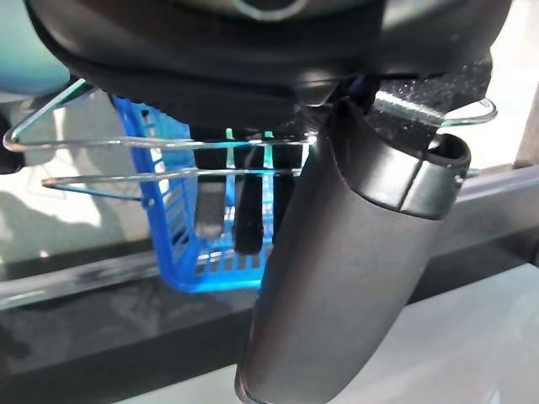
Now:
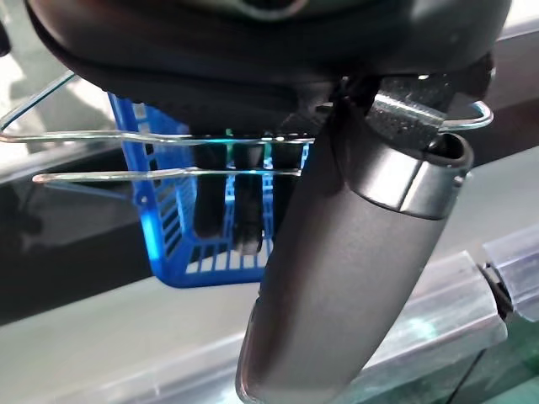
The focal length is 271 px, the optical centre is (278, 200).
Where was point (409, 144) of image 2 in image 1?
on the gripper
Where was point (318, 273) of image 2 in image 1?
moved
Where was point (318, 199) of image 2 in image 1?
on the gripper
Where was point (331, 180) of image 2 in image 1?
on the gripper
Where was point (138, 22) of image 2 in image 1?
on the gripper
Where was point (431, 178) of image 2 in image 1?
on the gripper
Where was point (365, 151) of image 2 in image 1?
on the gripper
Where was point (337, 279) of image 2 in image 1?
moved
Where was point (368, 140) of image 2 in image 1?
on the gripper
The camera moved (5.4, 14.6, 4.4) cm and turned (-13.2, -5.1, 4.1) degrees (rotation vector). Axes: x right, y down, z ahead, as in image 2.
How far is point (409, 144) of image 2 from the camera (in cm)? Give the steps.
Match in image 1: it moves with the camera, so can't triangulate
Estimated depth ≈ 6.2 cm
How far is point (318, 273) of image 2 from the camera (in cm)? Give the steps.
Match in image 1: it moved, so can't triangulate
Estimated depth ≈ 7.2 cm
